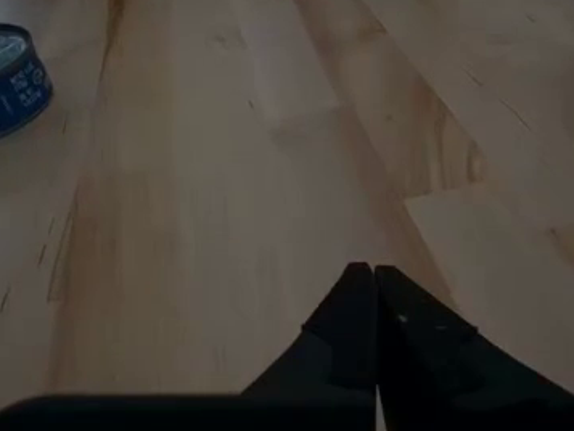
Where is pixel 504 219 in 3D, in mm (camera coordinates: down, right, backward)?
(2, 87, -202)

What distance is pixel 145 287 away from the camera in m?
0.20

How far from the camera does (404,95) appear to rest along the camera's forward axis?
0.28 m

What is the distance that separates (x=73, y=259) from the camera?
0.708ft

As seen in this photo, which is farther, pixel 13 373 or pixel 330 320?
pixel 13 373

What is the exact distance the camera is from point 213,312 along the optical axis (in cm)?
18.8

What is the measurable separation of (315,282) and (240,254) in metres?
0.03

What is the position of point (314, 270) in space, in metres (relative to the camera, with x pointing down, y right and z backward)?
(0.021, 0.011, -0.196)

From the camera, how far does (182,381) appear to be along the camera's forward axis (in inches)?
6.68

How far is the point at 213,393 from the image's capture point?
0.559 feet

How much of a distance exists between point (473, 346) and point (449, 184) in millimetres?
162

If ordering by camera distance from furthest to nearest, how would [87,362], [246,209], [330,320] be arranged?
[246,209] > [87,362] > [330,320]

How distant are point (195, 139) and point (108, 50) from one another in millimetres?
137

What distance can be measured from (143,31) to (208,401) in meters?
0.38

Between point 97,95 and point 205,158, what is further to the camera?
point 97,95

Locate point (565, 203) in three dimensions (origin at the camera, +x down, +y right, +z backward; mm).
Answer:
(-5, 115, -204)

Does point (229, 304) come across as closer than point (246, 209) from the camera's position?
Yes

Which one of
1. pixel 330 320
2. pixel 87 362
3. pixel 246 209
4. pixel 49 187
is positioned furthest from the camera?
pixel 49 187

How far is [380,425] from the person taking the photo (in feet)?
0.49

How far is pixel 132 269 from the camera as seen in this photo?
208 millimetres

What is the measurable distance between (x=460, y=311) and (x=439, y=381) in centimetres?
12.1

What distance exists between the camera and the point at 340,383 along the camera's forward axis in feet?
0.20

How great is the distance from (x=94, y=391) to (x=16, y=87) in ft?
0.62
